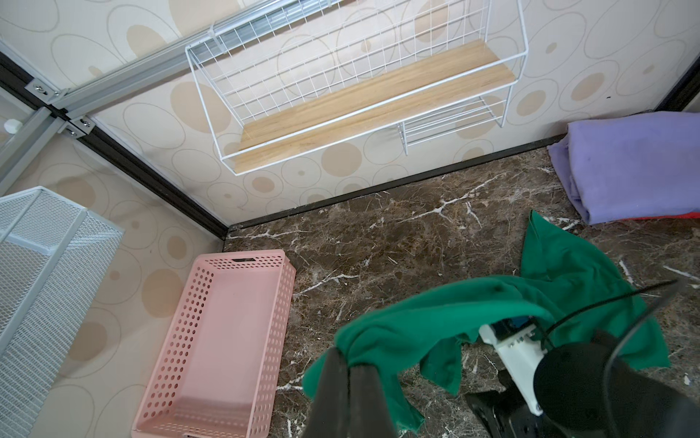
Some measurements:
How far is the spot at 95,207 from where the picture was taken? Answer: ~47.6 centimeters.
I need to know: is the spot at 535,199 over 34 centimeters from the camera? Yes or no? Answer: Yes.
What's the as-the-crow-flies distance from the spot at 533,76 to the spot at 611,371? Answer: ~54.8 centimeters.
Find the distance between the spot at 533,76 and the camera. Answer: ~50.0 centimeters.
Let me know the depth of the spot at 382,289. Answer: ~53.4 centimeters.
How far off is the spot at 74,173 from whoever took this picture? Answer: ~45.6 centimeters.
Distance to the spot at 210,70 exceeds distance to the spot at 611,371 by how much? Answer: ~27.0 centimeters.
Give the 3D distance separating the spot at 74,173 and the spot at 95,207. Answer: ~6.5 centimeters.
